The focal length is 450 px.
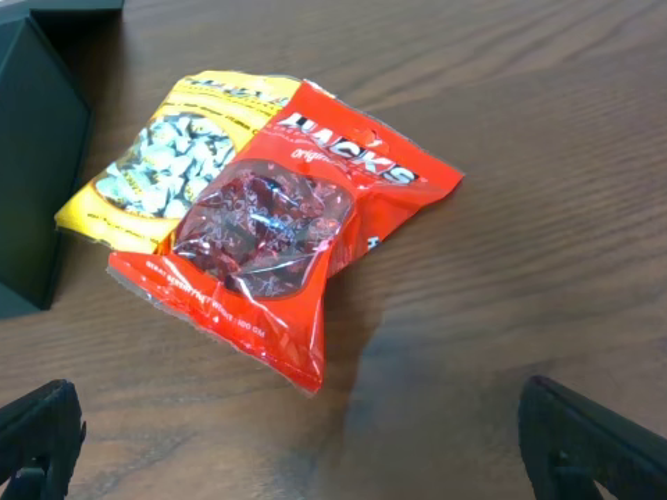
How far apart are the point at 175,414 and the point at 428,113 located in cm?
22.2

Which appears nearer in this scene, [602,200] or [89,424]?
[89,424]

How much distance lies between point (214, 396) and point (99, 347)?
0.071 meters

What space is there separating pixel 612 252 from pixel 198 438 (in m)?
0.205

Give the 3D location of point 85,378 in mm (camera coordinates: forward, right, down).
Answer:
(213, -123, 64)

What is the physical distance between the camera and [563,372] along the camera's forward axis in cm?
19.0

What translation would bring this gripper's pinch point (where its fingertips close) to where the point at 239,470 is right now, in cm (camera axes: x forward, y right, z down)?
(8.8, -3.0, 5.6)

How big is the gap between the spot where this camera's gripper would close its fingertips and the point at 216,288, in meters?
0.104

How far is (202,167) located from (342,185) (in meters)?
0.093

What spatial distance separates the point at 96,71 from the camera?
0.368 m

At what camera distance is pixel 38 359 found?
0.222 m

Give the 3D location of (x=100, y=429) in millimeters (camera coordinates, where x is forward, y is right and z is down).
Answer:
(198, -107, 83)

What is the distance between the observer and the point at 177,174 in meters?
0.254

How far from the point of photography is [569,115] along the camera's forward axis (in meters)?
0.267

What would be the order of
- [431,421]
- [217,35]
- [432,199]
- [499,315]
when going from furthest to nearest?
[217,35] → [432,199] → [499,315] → [431,421]

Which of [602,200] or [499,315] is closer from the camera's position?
[499,315]

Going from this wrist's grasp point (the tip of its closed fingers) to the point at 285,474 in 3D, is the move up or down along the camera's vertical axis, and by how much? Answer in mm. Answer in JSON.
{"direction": "down", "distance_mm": 56}

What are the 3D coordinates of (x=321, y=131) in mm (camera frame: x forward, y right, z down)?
(261, -7, -69)

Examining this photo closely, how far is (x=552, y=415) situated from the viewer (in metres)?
0.084

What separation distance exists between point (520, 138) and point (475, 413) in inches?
6.18

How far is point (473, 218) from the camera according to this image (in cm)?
23.7

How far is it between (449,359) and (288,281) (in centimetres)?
7.7

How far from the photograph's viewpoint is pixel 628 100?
26.8cm

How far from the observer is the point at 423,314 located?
0.211 meters

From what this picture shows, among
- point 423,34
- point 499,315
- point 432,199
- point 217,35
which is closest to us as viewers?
point 499,315

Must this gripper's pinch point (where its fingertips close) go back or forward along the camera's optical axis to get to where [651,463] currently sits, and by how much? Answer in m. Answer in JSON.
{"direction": "back", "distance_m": 0.029}
